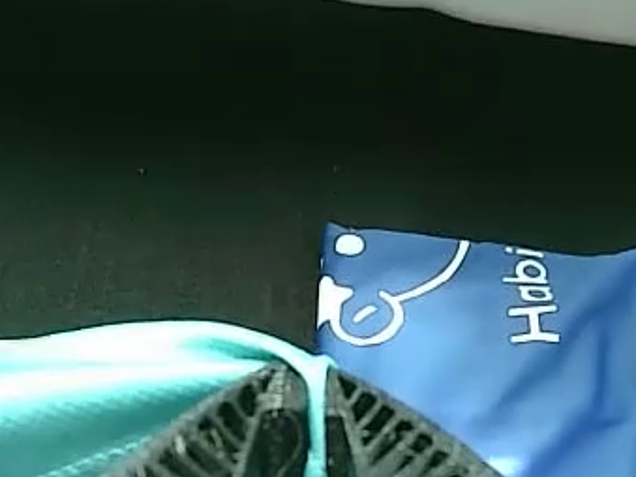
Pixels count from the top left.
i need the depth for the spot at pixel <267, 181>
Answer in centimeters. 40.1
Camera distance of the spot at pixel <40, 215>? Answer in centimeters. 38.1
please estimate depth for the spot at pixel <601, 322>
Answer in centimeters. 37.0
